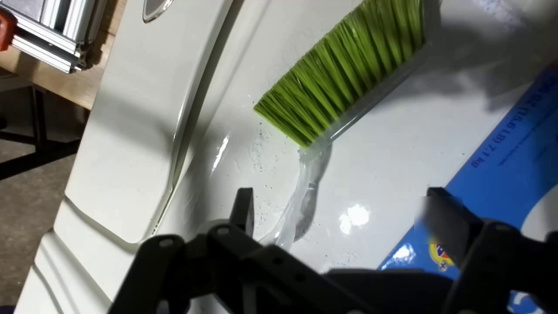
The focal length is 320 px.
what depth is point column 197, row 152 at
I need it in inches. 11.5 inches
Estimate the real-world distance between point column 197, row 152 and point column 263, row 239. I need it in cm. 10.6 centimeters
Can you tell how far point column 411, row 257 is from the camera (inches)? 12.1 inches
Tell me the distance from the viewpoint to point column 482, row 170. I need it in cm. 27.0 centimeters
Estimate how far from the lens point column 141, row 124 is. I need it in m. 0.307 meters
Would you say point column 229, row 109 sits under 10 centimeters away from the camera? No
